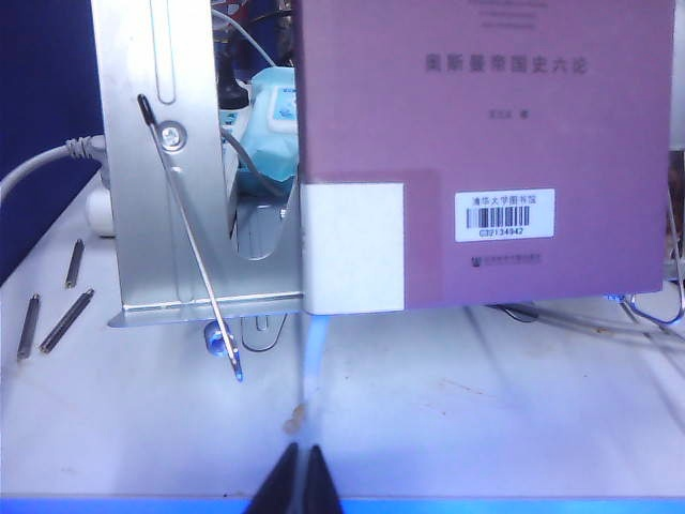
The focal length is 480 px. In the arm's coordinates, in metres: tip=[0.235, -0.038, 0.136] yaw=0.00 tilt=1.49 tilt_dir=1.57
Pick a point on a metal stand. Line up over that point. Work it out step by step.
Metal stand: at (160, 161)
Going straight down, the gripper lands: below the picture
Gap right in the picture ≈ -0.058 m
Gap up in the picture ≈ 0.099 m
Picture right, in the arm's axes = (cos(yaw), sin(yaw)) = (cos(0.00), sin(0.00)) = (1.000, 0.000)
Picture up, in the arm's axes = (-sin(yaw), cos(yaw)) = (0.000, 1.000)
Move = gap right × picture right + gap up × picture up = -0.058 × (1.000, 0.000) + 0.099 × (0.000, 1.000) = (-0.058, 0.099) m
New position = tip + move = (0.235, -0.038) + (-0.058, 0.099) = (0.177, 0.061) m
Length of the move = √((-0.058)² + 0.099²) = 0.115 m
Lined up already (within 0.02 m)? 0.115 ≥ 0.02, so no
